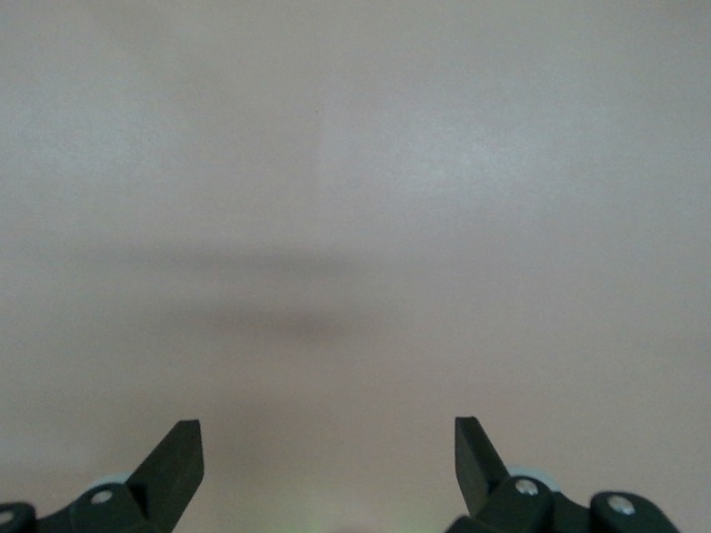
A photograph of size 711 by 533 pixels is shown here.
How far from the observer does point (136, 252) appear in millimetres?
639

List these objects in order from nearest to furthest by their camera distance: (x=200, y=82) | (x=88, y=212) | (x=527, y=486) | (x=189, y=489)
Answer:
1. (x=527, y=486)
2. (x=189, y=489)
3. (x=200, y=82)
4. (x=88, y=212)

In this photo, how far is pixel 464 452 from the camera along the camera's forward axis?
139 millimetres

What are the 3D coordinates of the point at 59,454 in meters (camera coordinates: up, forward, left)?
(-0.306, 0.699, 0.491)

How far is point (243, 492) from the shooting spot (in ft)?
2.26

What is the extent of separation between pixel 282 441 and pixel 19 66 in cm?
67.1

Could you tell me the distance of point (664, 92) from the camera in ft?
1.83

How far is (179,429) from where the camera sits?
0.467 ft

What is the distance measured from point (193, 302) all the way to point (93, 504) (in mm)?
575

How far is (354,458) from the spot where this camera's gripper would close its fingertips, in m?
0.55

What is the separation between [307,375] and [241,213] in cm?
26.0

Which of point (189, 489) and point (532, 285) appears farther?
point (532, 285)

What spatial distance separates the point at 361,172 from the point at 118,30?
1.289 ft

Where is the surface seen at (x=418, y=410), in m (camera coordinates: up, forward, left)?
(-0.214, 0.647, -0.090)

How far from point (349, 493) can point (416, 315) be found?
307mm

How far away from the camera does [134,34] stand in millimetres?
593

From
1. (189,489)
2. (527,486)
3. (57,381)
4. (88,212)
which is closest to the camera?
(527,486)

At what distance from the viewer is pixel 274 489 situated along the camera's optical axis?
0.68 m

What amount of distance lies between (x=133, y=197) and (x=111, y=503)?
2.010 ft

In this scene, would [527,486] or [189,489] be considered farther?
[189,489]

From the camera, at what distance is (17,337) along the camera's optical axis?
673 mm

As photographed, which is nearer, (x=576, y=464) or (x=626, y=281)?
(x=626, y=281)

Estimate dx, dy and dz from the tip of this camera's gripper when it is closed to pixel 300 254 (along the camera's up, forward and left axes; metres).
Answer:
(0.079, 0.459, 0.073)

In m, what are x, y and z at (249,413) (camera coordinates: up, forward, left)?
(-0.226, 0.666, 0.169)

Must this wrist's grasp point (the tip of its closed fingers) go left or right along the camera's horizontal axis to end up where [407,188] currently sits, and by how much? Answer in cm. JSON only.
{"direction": "right", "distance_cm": 7.9}

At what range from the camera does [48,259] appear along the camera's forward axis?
650mm

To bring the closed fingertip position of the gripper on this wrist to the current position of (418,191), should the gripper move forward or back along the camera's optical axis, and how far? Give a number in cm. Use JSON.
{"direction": "forward", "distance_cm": 43.5}
